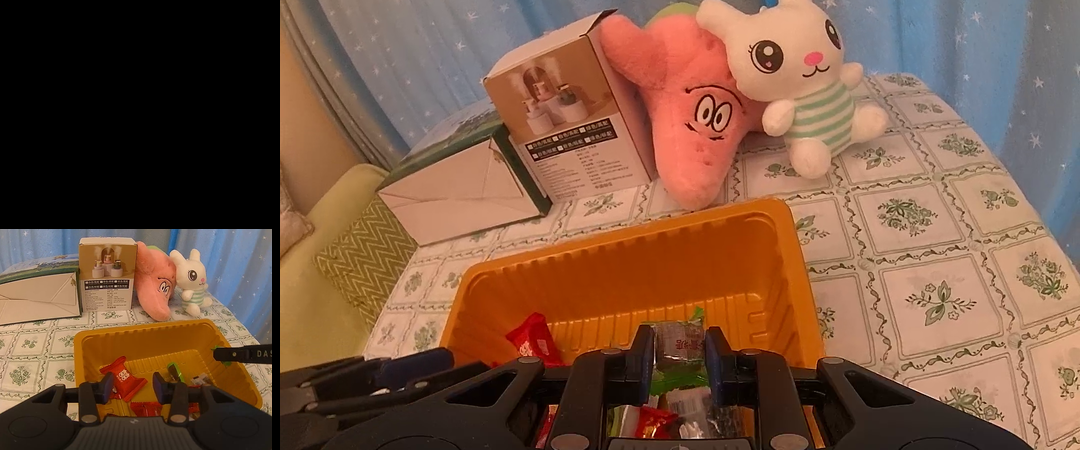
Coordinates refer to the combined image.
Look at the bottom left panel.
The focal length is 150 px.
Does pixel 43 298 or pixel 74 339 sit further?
pixel 43 298

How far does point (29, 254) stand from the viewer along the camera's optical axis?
0.496 metres

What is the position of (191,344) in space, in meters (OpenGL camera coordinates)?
(0.117, -0.010, -0.309)

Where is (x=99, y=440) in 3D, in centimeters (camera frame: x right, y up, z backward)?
(-1.3, -3.8, -4.7)

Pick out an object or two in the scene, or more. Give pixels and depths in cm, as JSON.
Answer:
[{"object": "red snack packet", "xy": [126, 378], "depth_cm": 22.6}, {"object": "yellow tray", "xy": [117, 340], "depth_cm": 24.7}, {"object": "green-ended packet", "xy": [175, 372], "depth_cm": 23.1}]

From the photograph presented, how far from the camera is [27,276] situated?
0.839 ft

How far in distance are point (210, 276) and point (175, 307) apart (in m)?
0.359

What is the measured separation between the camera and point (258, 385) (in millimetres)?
265

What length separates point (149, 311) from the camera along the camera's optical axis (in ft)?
1.209

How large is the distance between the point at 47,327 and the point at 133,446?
0.358 metres

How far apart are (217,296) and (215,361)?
568 mm

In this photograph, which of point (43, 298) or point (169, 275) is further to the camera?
point (169, 275)

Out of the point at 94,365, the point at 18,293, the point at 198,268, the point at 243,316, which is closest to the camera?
the point at 94,365

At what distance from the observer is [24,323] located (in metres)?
0.322

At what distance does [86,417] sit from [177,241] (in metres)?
0.603

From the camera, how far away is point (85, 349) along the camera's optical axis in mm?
222

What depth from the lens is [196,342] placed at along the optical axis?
307mm

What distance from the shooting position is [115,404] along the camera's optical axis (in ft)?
0.724
